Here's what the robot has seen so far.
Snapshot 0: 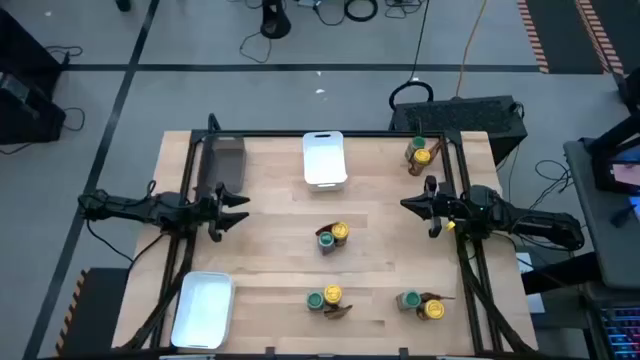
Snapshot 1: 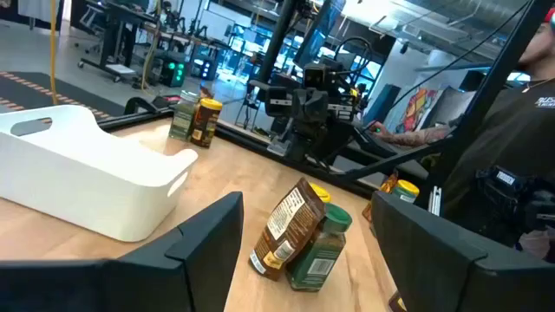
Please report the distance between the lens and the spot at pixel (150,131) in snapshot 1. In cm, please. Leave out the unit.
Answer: 60.8
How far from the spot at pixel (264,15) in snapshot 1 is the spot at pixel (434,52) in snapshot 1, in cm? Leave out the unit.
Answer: 271.8
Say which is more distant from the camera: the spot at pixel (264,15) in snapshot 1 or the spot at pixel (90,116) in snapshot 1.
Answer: spot at pixel (264,15) in snapshot 1
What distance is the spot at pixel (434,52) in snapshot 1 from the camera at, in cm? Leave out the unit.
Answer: 438.7
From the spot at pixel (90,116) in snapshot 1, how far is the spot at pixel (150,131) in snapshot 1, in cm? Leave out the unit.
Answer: 20.9
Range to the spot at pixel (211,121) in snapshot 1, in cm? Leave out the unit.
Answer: 64.4
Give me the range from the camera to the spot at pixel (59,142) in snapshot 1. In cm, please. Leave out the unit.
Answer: 38.8
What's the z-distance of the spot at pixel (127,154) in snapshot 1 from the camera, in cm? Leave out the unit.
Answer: 41.3
